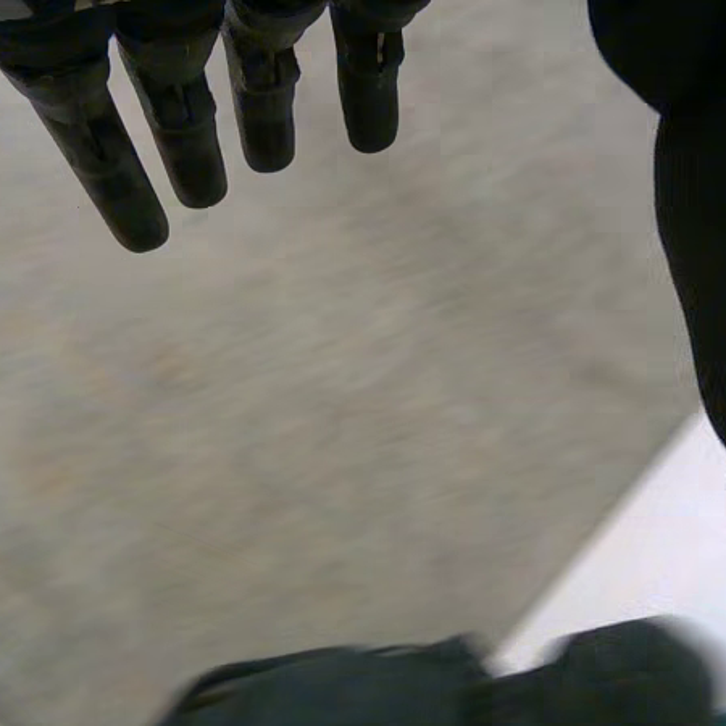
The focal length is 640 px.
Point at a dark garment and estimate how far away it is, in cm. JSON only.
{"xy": [620, 705], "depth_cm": 24.6}
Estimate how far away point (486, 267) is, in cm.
62.6
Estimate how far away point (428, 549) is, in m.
0.60
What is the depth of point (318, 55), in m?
0.62
